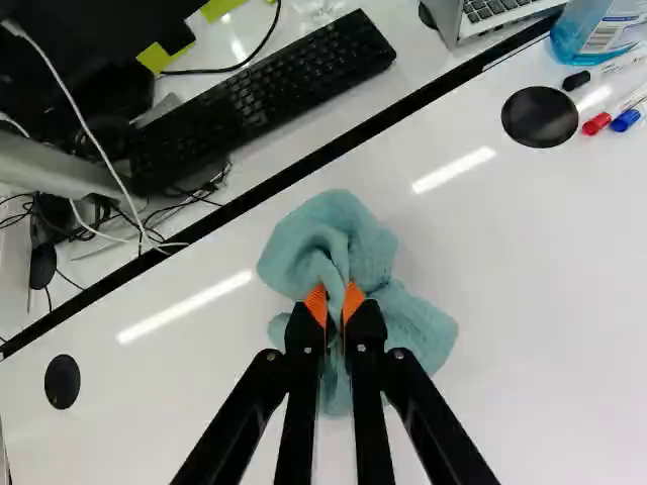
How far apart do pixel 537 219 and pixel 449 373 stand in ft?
0.693

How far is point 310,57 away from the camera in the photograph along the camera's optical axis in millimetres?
358

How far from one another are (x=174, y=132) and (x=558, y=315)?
22.97 inches

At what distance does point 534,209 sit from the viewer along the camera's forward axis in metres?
0.289

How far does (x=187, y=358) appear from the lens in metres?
0.349

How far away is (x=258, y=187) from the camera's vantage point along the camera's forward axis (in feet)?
1.224

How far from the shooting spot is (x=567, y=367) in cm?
25.5

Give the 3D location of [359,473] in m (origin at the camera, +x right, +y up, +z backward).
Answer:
(0.009, -0.073, -0.078)

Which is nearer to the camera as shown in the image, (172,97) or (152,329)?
(152,329)

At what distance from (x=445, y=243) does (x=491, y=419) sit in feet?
0.670

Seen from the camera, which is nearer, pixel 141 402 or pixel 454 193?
pixel 454 193

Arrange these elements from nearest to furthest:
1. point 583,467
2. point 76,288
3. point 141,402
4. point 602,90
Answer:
point 583,467 → point 602,90 → point 141,402 → point 76,288

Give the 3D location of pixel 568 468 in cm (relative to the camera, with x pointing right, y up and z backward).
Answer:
(24.8, -22.9, -23.7)

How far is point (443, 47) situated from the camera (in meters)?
0.343

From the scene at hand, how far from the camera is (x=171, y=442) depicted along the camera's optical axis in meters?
0.332

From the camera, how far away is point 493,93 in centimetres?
32.3

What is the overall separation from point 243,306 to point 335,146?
27.3 centimetres

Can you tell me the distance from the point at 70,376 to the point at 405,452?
534mm

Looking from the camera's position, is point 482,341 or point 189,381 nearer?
point 482,341

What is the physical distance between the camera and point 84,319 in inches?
15.78

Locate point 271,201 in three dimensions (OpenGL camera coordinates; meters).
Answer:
(-0.092, 0.075, -0.367)

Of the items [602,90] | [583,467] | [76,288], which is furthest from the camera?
[76,288]

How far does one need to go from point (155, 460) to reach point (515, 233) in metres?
0.572
